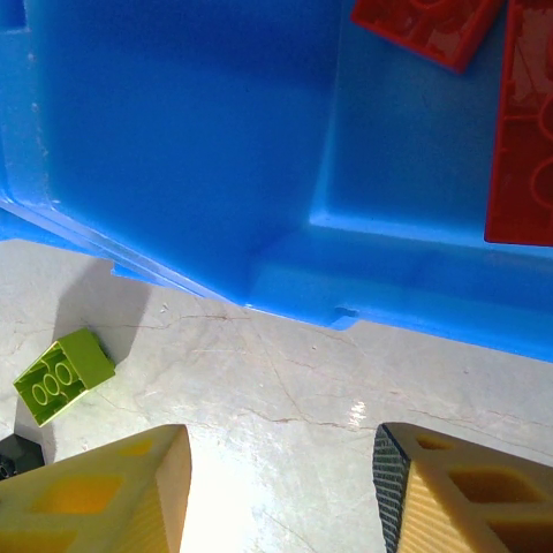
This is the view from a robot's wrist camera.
Operator: To place a caption next to the translucent red lego at pixel (444, 29) inside the gap between the translucent red lego at pixel (444, 29) and the gripper, should it sit to the right or left of the translucent red lego at pixel (444, 29)?
Robot: left
Operator: To drag a selection box from the center of the lime-green lego at pixel (75, 363) to the center of the translucent red lego at pixel (444, 29) in top-origin pixel coordinates, would the y displacement be negative or positive?
Robot: negative
Operator: To keep a tool well away from the translucent red lego at pixel (444, 29), on which side of the lime-green lego at pixel (75, 363) should it wait, left or right in the image?
Robot: left
Operator: If this photo were printed and then turned round through a full circle, which side would the lime-green lego at pixel (75, 363) be on, right or left?
Robot: left
Operator: In top-left-origin pixel coordinates, would checking whether the y of the translucent red lego at pixel (444, 29) exceeds the y of the lime-green lego at pixel (75, 363) return true?
Robot: no
